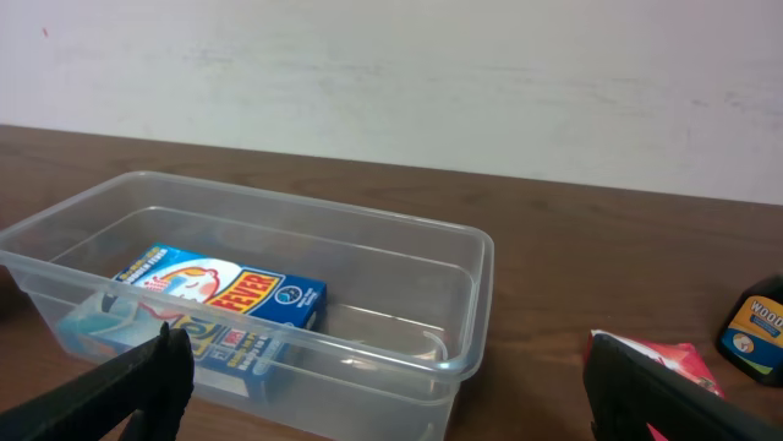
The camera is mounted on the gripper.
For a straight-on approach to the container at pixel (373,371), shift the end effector 0.7 cm left and 7.7 cm down.
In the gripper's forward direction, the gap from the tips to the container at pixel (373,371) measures 7.3 cm.
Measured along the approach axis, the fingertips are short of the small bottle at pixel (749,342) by 16.2 cm.
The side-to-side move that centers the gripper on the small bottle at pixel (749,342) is 27.1 cm right.
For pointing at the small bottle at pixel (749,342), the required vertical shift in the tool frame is down.
